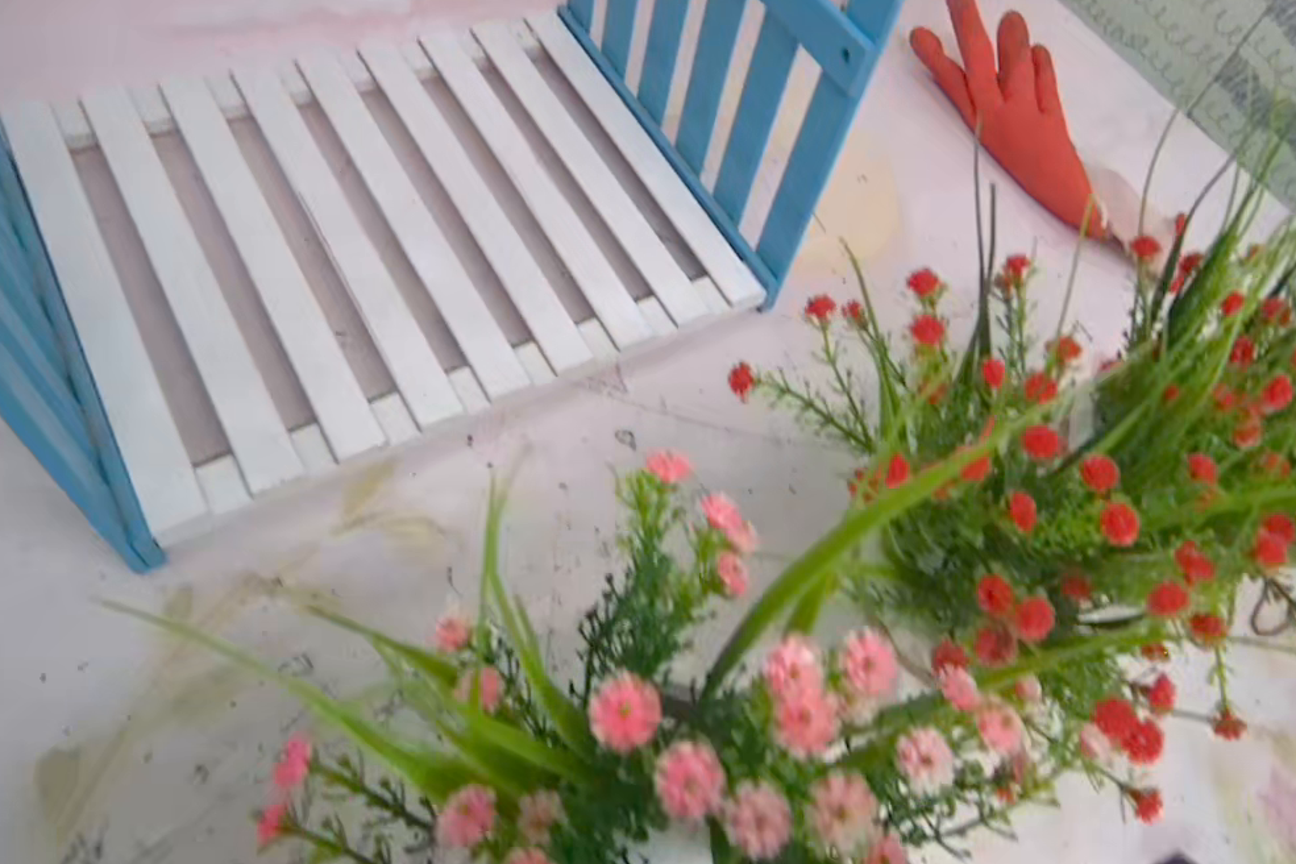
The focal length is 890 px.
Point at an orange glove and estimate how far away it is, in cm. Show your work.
Pixel: (1005, 98)
Edges: (949, 10), (1107, 221)
Apparent size = √((1107 − 949)² + (221 − 10)²) = 264 px
Actual size ≈ 15.9 cm
Distance from the camera = focal length × actual size ÷ apparent size = 890 × 15.9 ÷ 264 = 53.6 cm
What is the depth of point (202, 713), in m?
0.290
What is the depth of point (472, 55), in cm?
46.5
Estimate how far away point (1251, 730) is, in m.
0.384
